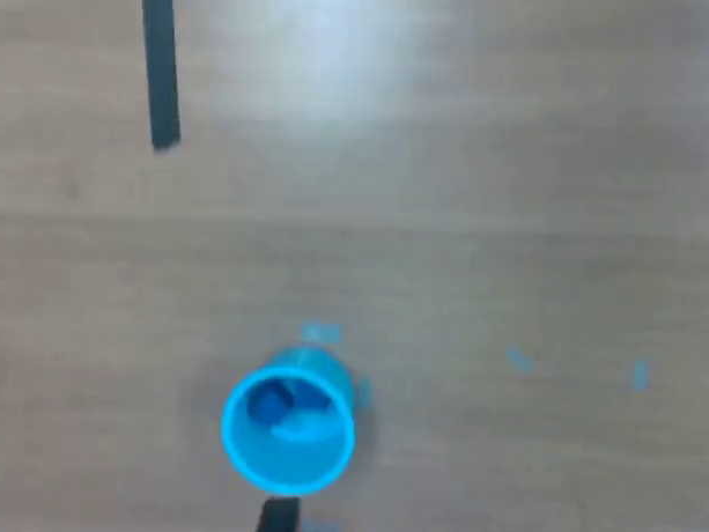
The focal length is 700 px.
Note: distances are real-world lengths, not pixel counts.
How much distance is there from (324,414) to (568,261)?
0.231 meters

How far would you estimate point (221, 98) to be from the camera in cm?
54.4

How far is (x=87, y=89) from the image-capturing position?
55.5cm

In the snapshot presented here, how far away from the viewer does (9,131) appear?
570mm

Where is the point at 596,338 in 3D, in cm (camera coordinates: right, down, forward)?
(18.8, 5.6, 55.2)

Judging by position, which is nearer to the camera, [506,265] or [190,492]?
[506,265]

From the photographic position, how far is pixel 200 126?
1.808 feet

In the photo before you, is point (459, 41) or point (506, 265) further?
point (506, 265)

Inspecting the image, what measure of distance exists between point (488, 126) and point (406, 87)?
0.067 metres

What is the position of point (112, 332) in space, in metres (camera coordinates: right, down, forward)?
(-0.204, 0.056, 0.599)

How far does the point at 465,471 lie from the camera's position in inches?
23.24

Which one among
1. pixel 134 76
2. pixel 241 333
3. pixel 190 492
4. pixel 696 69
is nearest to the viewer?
pixel 696 69

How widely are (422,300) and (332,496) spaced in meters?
0.193

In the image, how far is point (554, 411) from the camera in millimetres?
570

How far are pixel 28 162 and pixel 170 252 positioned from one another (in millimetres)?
133

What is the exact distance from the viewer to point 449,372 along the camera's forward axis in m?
0.573

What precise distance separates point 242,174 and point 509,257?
0.218m

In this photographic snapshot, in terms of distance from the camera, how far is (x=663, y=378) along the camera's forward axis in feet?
1.816

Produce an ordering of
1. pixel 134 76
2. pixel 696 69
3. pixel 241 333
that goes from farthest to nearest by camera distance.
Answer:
pixel 241 333 → pixel 134 76 → pixel 696 69

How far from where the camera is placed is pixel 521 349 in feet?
1.842

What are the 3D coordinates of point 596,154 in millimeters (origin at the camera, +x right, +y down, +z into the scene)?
(177, -82, 521)

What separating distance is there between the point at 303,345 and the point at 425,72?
23.6 cm

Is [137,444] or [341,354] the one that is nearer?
[341,354]
